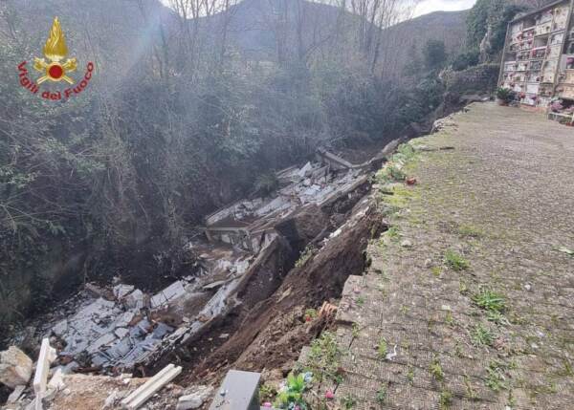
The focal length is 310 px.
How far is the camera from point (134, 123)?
7586 millimetres

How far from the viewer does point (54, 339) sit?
523 centimetres

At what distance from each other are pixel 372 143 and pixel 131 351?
39.8 ft

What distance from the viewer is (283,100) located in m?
11.7

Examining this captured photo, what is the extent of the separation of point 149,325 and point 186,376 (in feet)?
7.57

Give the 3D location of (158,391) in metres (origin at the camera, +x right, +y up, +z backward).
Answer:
(-0.91, -1.32, -2.17)

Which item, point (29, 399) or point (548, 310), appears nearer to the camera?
point (548, 310)

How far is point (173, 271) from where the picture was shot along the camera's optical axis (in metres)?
6.94

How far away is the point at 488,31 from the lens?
1491cm

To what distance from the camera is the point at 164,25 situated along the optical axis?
8.50 metres

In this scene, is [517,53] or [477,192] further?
[517,53]

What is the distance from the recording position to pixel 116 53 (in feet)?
24.2

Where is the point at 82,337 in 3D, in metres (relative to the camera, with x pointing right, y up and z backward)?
(-3.54, -2.30, -5.32)

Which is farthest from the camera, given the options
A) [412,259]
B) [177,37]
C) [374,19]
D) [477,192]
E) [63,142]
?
[374,19]

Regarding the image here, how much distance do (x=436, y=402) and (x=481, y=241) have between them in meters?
1.74

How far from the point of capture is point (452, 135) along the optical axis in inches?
268

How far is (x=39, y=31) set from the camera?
6.03 meters

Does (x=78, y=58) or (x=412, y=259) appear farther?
(x=78, y=58)

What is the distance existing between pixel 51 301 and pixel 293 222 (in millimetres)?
5090

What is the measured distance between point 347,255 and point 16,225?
569cm

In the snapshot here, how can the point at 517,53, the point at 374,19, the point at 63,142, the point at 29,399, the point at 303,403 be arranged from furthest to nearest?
the point at 374,19 → the point at 517,53 → the point at 63,142 → the point at 29,399 → the point at 303,403

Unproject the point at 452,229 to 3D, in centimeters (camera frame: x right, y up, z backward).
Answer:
(155, -23, -288)

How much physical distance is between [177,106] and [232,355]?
701cm
